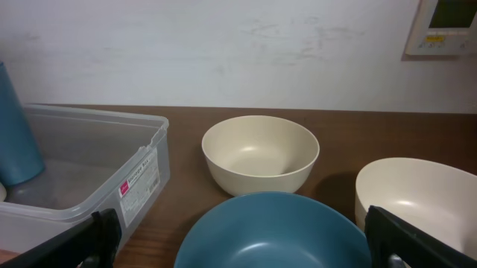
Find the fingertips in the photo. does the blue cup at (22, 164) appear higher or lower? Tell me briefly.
The blue cup at (22, 164) is higher in the photo.

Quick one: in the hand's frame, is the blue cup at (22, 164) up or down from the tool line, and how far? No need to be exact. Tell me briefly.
You'd move 5 inches down.

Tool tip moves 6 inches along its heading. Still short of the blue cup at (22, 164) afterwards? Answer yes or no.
Yes.

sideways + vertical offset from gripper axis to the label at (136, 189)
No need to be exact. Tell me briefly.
The gripper should go 4 inches left and 4 inches down.

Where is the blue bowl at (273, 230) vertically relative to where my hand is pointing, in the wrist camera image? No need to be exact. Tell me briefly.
Approximately 5 inches down.

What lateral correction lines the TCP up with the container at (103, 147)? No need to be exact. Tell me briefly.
8 inches left, roughly.

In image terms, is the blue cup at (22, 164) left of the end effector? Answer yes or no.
Yes.

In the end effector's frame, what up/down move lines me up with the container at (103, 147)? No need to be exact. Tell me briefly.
It's 4 inches down.

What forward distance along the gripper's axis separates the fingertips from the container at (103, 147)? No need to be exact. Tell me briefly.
I'd say 10 inches.

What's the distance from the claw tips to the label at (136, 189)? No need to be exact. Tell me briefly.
Distance is 8 inches.

